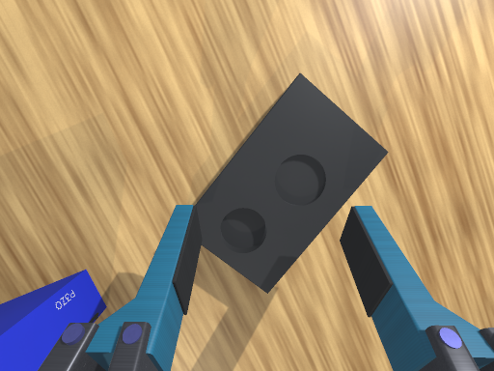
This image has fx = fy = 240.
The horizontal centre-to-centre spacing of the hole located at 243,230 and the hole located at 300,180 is 4.0cm.
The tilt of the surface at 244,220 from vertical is 90°.
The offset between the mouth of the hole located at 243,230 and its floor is 0.7cm.
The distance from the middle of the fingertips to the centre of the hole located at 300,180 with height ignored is 2.5cm.
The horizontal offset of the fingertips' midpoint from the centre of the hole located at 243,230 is 1.6cm.
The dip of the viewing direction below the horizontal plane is 82°.
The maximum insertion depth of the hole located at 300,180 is 0.3cm.
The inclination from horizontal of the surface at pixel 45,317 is 90°.
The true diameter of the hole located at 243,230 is 2.5cm.
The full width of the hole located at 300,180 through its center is 2.7cm.
